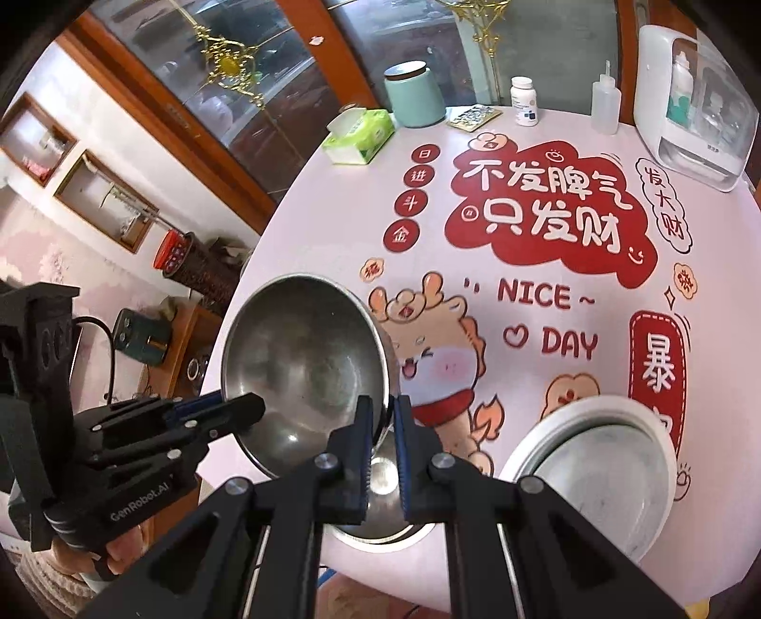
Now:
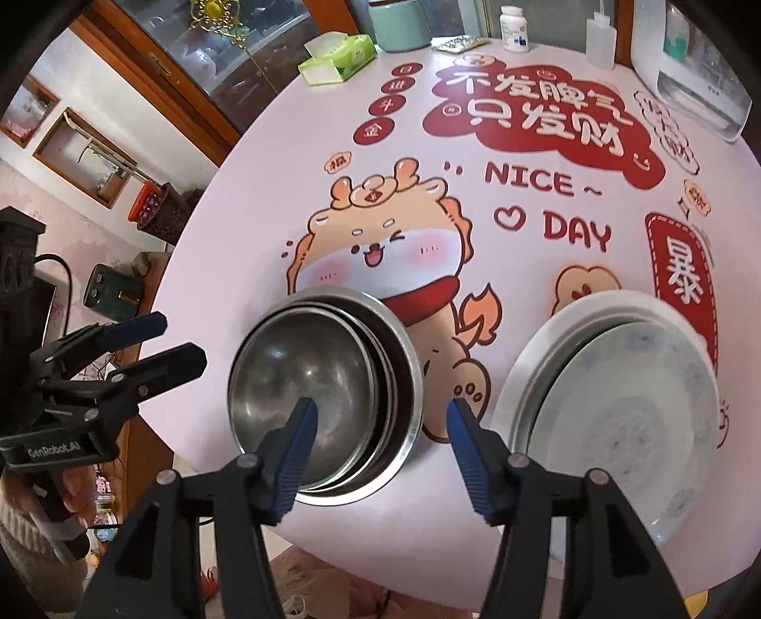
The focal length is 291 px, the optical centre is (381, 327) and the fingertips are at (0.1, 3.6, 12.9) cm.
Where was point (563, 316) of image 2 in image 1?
[549, 421]
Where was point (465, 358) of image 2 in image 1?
[476, 450]
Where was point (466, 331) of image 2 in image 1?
[478, 430]
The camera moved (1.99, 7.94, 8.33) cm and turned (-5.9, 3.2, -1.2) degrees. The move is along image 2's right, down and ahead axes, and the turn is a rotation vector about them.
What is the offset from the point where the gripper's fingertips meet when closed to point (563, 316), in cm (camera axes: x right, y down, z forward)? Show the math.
Same point in image 1: (549, 421)
Lens distortion: too large to triangulate
Depth by eye ≈ 17.8 cm
Right of the camera ≈ 12.9 cm
Down from the camera ≈ -0.8 cm
Offset = (right, down, depth) − fingertips = (12.9, -0.8, 17.8) − (0.1, 3.6, 12.9) = (12.8, -4.4, 4.9) cm
Between the fingers? no
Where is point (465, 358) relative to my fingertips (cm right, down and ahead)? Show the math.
Same point in image 1: (476, 450)
Lens distortion: too large to triangulate
Depth by eye ≈ 21.2 cm
Right of the camera ≈ 6.3 cm
Down from the camera ≈ 2.3 cm
Offset = (right, down, depth) − fingertips = (6.3, 2.3, 21.2) − (0.1, 3.6, 12.9) = (6.2, -1.3, 8.3) cm
Between the fingers? no
